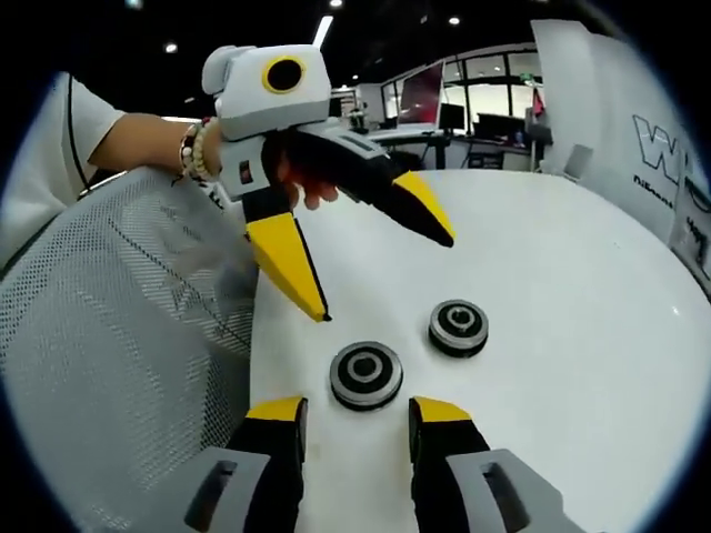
which is nearer, pixel (292,278) or pixel (349,392)
Answer: pixel (292,278)
Estimate, in the real 3D scene, the distance from pixel (371,103) to pixel (292,278). Round it.
Answer: about 561 centimetres
Does pixel (386,134) lie beyond 110 centimetres of the camera?
Answer: no
Pixel (371,103) is how far from the camera? Round it.
Answer: about 407 centimetres
How far do you reckon pixel (198,368) is from pixel (436,104)? Round it.
Answer: about 73 centimetres
